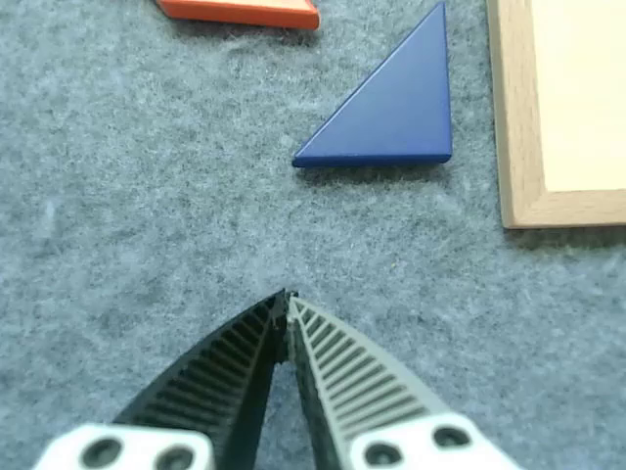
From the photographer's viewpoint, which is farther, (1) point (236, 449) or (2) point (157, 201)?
(2) point (157, 201)

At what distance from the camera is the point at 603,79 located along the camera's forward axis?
0.129 metres

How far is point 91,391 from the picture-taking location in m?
0.135

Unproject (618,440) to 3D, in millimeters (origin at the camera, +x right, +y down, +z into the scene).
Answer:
(87, 58, 126)

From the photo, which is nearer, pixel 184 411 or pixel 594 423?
pixel 184 411

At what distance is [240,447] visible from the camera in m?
0.085

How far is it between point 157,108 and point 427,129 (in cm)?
8.6

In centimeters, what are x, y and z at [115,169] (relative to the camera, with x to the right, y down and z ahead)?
(-6.4, -2.2, 14.2)

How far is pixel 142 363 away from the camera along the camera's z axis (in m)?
0.135

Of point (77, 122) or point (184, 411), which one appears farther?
point (77, 122)

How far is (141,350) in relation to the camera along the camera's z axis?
5.33 inches

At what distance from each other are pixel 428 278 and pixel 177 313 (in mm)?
78

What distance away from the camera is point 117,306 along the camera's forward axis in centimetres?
13.7

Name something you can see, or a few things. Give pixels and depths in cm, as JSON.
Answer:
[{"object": "dark blue triangle", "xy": [391, 112], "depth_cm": 12.9}]

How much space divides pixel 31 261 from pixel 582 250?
0.556ft

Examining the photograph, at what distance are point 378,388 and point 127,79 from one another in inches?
4.88

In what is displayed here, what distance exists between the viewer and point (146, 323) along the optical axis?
136mm

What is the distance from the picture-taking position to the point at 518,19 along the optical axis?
0.131 m
